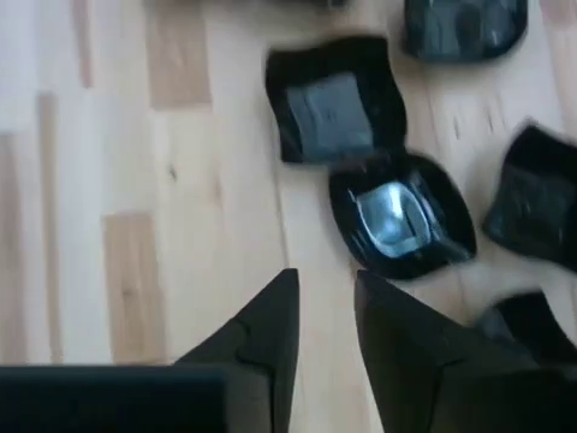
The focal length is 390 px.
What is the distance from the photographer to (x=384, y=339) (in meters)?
0.081

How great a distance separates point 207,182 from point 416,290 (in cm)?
17.2

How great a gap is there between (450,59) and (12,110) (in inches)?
13.16

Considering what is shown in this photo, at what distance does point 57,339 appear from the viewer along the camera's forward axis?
11.27 inches

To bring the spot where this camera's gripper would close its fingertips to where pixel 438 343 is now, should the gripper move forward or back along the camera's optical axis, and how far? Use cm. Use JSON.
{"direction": "back", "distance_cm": 4.4}

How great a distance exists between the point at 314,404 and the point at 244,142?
0.647ft

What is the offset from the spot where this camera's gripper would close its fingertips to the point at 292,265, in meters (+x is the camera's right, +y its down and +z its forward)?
(-0.008, 0.016, 0.176)

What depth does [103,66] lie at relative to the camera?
0.303 m

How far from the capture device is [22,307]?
0.947 ft

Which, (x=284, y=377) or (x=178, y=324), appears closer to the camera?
(x=284, y=377)

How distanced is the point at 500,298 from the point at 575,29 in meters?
0.215

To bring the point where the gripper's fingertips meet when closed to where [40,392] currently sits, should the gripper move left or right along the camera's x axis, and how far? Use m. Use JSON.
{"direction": "left", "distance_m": 0.034}

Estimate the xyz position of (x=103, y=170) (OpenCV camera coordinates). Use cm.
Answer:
(-14.0, -3.5, 29.6)

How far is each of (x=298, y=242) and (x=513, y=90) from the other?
0.199 m

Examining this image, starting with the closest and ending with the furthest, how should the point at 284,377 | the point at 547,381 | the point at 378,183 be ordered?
the point at 547,381 < the point at 284,377 < the point at 378,183

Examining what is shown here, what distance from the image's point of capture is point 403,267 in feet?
0.885

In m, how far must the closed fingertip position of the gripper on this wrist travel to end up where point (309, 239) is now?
0.177

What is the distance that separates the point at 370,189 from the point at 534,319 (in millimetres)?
133

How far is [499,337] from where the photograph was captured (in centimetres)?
25.5

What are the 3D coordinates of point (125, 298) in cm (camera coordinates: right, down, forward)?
(-12.0, 6.1, 28.7)

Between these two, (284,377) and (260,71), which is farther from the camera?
(260,71)

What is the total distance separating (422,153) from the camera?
0.269 metres

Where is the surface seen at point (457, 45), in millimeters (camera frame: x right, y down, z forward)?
(122, -124, 281)

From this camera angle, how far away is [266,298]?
0.085 m

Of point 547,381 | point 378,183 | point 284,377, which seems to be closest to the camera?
point 547,381

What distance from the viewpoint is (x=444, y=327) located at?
0.071 metres

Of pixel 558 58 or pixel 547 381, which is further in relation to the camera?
pixel 558 58
